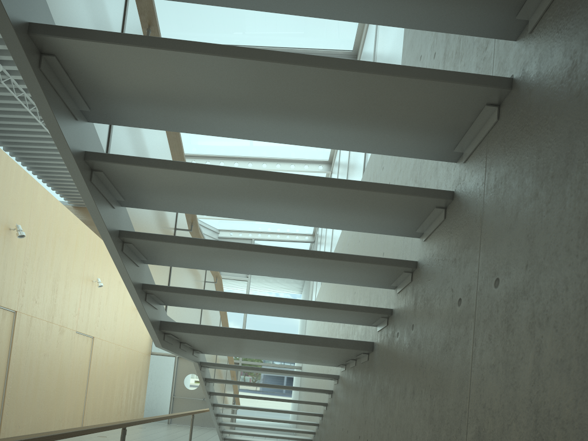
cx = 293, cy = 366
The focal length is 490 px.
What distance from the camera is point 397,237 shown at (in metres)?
3.02

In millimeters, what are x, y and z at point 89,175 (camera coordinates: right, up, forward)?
(-854, 799, 2041)

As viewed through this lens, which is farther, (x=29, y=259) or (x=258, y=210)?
(x=29, y=259)

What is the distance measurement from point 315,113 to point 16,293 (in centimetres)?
700

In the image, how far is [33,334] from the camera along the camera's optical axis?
7.92 m

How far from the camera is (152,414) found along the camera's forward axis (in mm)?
15044

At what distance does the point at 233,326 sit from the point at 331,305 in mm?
12573

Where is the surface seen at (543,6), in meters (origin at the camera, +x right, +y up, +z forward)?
(0.70, 1.01, 1.37)

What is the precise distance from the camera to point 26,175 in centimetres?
728

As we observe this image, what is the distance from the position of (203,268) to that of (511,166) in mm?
1851

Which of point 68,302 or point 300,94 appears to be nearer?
point 300,94

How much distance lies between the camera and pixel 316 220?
7.80 feet

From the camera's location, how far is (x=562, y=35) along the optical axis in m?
1.26

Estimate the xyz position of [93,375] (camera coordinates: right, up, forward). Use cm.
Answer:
(-438, -20, 1067)

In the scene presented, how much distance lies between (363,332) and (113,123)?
2.47m

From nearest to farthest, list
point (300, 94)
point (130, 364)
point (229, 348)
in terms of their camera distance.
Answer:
point (300, 94) < point (229, 348) < point (130, 364)

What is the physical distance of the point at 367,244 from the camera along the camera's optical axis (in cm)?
423

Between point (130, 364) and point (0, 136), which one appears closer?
point (0, 136)

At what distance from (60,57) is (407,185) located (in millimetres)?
1923

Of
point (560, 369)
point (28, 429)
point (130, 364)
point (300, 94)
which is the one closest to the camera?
point (560, 369)

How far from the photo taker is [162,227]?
3.33 m

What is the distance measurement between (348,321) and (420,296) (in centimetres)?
100

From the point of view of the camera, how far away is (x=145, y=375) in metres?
14.8
